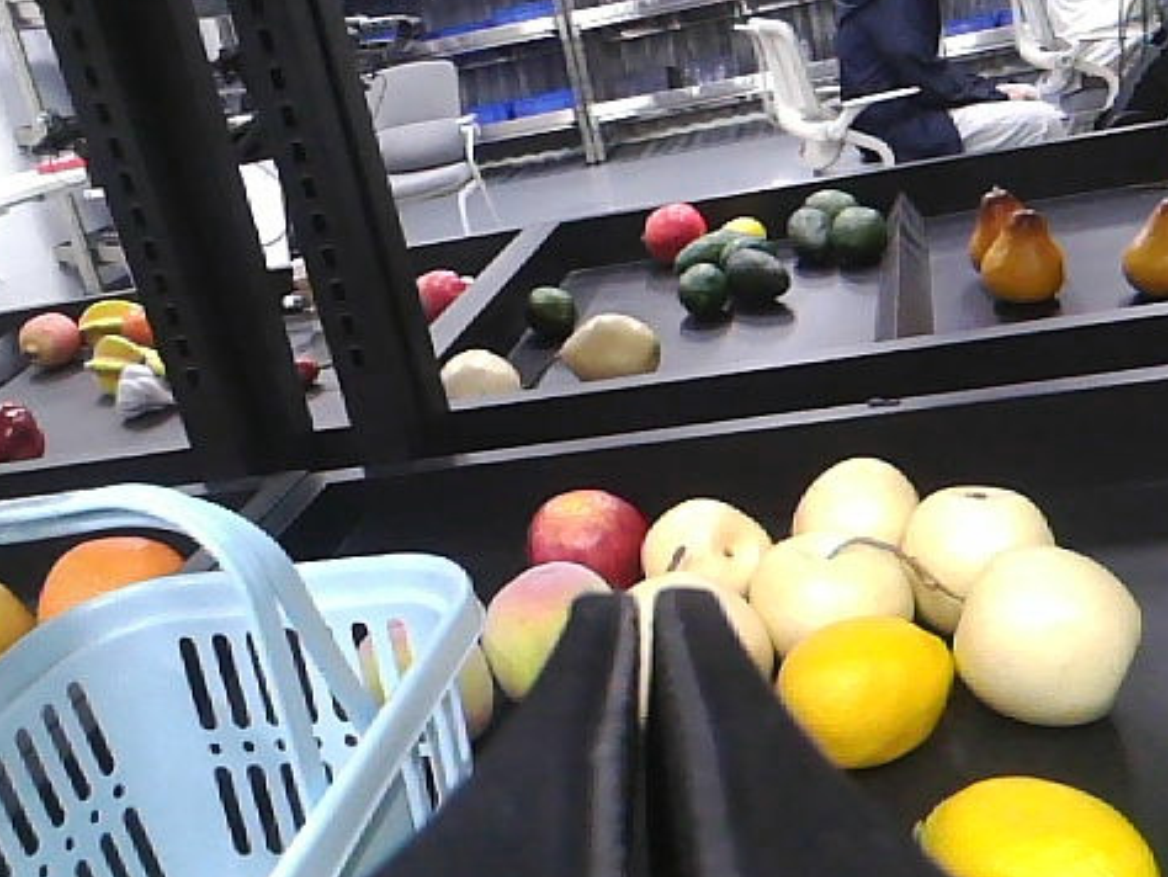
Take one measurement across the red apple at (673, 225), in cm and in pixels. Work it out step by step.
Actual size ≈ 7.9 cm
Opposite edges: (649, 248), (694, 207)
Size in pixels = √((694 - 649)² + (248 - 207)²) = 61 px
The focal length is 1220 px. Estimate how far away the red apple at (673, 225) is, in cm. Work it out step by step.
Distance = focal length × actual size / size in pixels = 1220 × 7.9 / 61 = 158.0 cm
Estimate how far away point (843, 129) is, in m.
3.11
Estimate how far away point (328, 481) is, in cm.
87.5
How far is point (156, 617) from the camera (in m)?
0.53
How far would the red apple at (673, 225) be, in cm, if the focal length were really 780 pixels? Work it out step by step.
Distance = focal length × actual size / size in pixels = 780 × 7.9 / 61 = 101.0 cm
